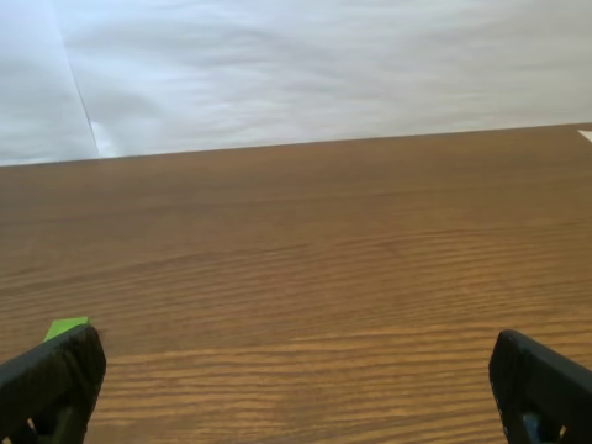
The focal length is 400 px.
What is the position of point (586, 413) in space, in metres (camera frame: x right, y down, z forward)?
(0.047, 0.031, 0.064)

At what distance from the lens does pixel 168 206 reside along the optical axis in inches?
19.25

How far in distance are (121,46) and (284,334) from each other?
44.7cm

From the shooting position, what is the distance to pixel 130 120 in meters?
0.590

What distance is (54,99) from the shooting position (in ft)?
1.848

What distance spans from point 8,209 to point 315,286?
1.334 ft

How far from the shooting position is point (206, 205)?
1.602 ft

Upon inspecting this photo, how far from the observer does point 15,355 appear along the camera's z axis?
313 mm

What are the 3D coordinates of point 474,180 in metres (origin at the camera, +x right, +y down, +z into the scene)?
(0.228, -0.053, 0.514)

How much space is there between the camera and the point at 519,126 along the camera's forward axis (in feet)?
2.140

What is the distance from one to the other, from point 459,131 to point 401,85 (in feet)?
0.430

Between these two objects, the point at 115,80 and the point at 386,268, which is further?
the point at 115,80

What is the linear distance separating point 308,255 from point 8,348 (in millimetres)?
266

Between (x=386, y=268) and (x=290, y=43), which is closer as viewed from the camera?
(x=386, y=268)

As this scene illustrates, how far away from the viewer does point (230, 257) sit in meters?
0.405

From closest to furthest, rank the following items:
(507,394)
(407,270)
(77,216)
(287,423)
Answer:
(507,394) → (287,423) → (407,270) → (77,216)

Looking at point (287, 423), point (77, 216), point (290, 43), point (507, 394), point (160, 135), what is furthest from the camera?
point (160, 135)

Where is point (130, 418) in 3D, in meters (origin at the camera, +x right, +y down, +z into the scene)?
(-0.111, 0.131, 0.266)

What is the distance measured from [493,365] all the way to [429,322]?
24.3 cm

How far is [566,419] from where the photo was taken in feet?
0.222

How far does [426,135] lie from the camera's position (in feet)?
2.099

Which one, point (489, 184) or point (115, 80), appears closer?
point (489, 184)

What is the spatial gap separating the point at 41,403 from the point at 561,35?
2.382ft
